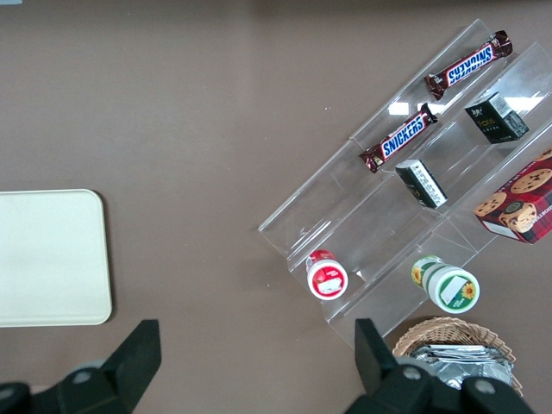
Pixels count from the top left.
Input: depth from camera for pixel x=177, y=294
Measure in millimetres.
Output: 642 mm
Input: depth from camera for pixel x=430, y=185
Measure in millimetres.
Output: 451 mm
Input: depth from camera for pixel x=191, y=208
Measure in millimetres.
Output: 624 mm
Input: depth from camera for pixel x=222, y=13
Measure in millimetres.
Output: 587 mm
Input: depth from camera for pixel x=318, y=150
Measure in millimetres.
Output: 611 mm
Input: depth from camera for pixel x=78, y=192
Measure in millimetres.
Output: 623 mm
